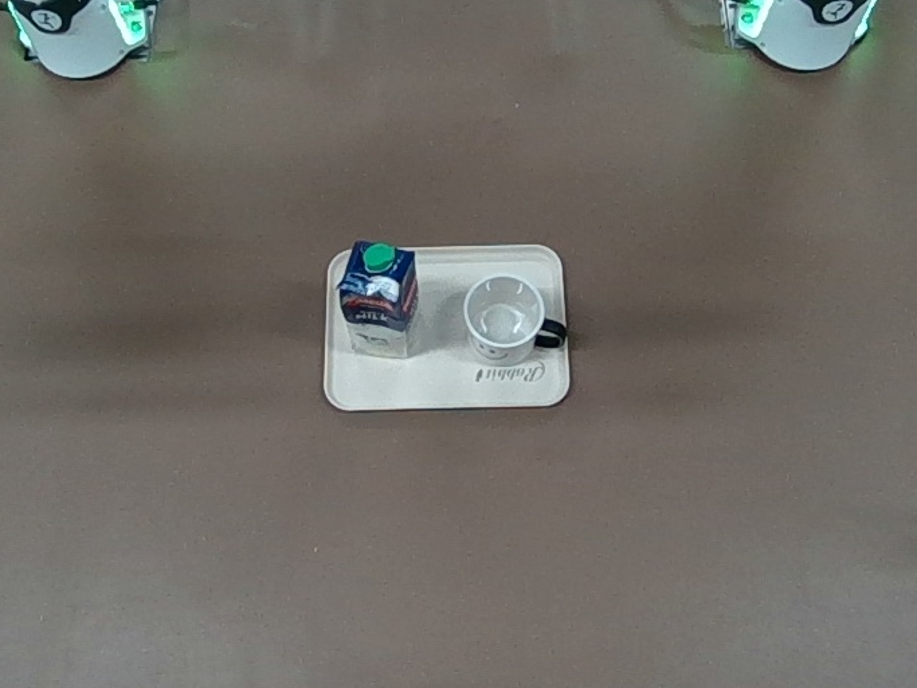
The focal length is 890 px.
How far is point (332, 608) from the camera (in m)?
1.02
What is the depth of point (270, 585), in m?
1.03
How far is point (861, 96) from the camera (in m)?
1.24
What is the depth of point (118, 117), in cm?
126.3
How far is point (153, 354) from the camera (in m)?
1.14
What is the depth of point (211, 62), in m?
1.29
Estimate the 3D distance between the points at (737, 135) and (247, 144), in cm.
68.4
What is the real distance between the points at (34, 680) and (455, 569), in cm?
49.1
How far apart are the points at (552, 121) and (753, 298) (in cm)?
36.7
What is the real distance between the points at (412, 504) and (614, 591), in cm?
25.5
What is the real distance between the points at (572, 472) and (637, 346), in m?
0.18
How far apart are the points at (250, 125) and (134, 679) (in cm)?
73.5
